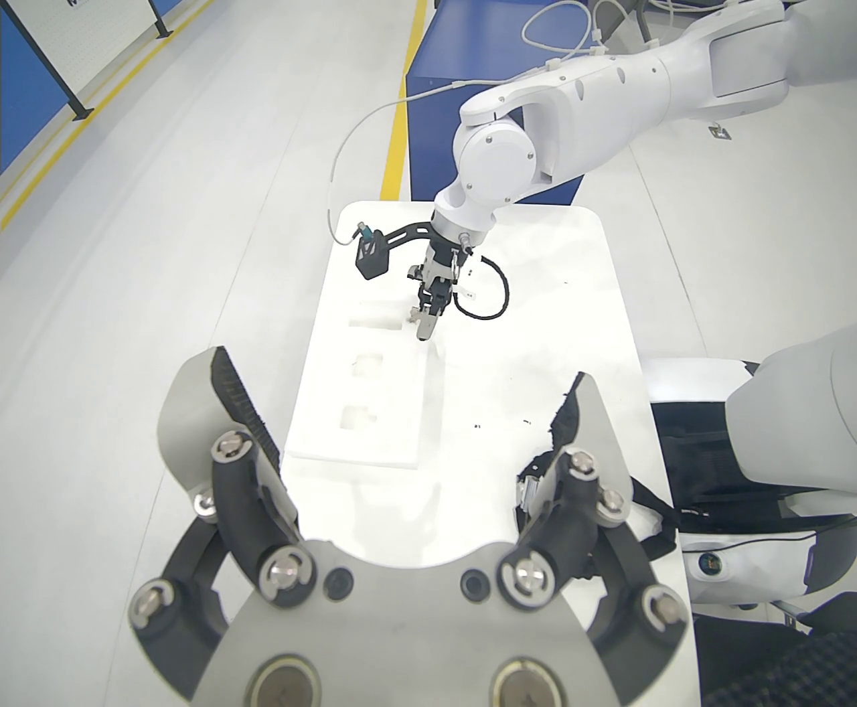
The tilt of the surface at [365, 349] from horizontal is 2°.
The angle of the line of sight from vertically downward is 27°.
